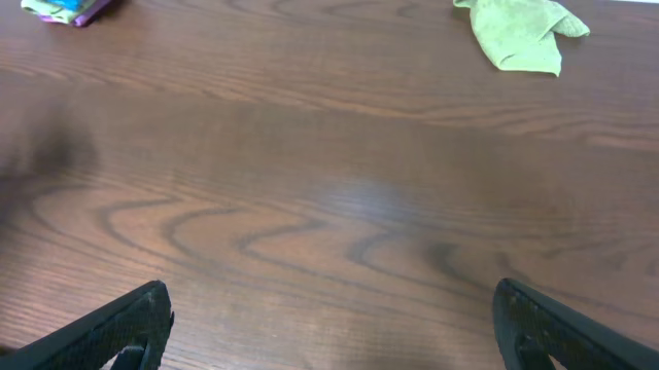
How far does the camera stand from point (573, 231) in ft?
1.307

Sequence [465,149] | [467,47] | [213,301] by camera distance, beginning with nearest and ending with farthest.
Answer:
[213,301] → [465,149] → [467,47]

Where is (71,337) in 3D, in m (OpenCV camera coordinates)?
(-0.048, 0.029, 0.063)

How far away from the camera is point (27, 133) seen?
1.641 feet

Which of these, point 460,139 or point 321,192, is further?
point 460,139

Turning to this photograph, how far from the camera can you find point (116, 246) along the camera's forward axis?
1.343 feet

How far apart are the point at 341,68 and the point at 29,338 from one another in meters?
0.531

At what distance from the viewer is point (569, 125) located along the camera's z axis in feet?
1.553

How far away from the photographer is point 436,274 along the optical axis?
379 millimetres

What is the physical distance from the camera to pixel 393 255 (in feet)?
1.284

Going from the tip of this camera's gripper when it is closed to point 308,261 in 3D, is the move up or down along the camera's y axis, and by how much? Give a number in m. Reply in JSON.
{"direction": "down", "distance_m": 0.057}

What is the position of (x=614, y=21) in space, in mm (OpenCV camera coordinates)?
(503, -284, 579)

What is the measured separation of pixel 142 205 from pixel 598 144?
623mm

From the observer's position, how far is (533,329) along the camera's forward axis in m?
0.077

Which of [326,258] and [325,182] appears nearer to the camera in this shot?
[326,258]

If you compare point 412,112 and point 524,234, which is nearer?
point 524,234

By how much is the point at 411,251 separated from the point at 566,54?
17.30 inches

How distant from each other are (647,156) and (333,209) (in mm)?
428

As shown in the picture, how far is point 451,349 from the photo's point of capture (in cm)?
34.2

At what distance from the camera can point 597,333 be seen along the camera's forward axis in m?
0.063

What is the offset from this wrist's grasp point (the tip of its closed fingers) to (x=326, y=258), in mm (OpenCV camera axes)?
(1, 53, 298)

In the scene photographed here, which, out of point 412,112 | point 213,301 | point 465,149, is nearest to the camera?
point 213,301

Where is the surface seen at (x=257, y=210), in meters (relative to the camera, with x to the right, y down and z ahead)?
(-0.087, 0.034, 0.425)

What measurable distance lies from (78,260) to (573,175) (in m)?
0.634

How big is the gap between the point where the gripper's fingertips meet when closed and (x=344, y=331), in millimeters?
287

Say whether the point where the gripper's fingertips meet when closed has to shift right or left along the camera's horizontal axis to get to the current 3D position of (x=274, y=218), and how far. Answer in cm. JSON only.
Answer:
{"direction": "left", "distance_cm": 6.5}

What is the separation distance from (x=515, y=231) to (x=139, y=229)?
463mm
